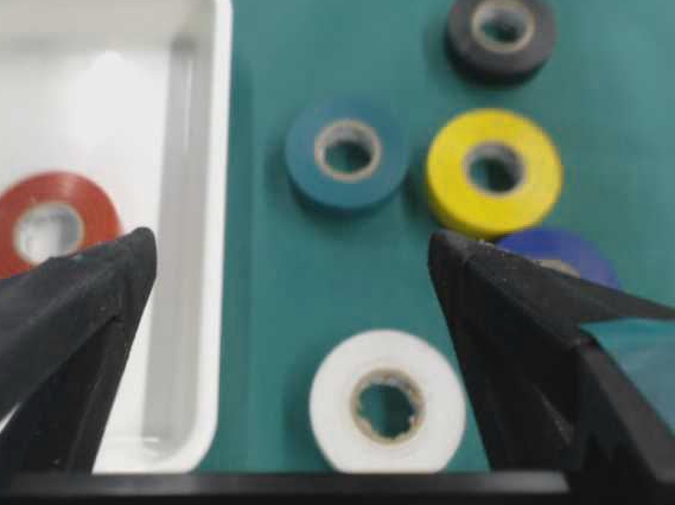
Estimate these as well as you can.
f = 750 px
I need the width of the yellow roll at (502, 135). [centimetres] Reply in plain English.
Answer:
My estimate is 7.6 centimetres.
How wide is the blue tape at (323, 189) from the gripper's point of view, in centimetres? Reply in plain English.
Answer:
Around 6.9 centimetres, I'd say.
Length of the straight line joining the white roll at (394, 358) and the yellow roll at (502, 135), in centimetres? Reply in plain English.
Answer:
Roughly 14.7 centimetres.
